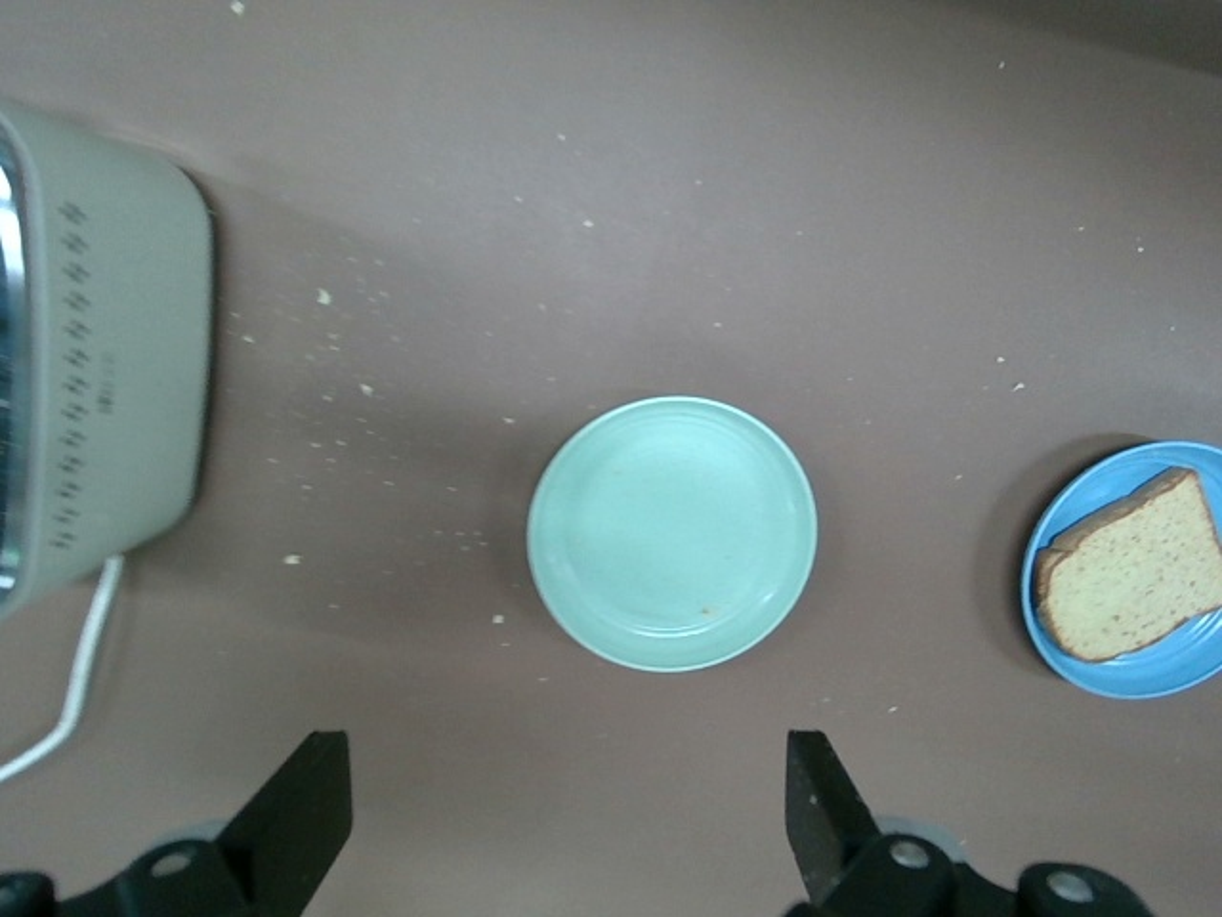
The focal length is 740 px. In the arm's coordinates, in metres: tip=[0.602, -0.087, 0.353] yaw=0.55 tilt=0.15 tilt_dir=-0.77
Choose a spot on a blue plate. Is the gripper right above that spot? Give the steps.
Blue plate: at (673, 526)
Going straight down, the gripper lands at: (581, 440)
Gap right in the image ≈ 0.062 m
Gap up in the image ≈ -0.066 m
Image right, in the arm's axes = (cos(yaw), sin(yaw)) = (cos(0.55), sin(0.55)) = (0.853, 0.523)
Image up, in the arm's axes = (-sin(yaw), cos(yaw)) = (-0.523, 0.853)
Move = gap right × image right + gap up × image up = 0.062 × (0.853, 0.523) + (-0.066) × (-0.523, 0.853) = (0.087, -0.024) m
Goal = tip + move = (0.602, -0.087) + (0.087, -0.024) = (0.689, -0.111) m
Length of the move = √(0.087² + (-0.024)²) = 0.090 m
Lined up (within 0.02 m)? 0.090 ≥ 0.02, so no
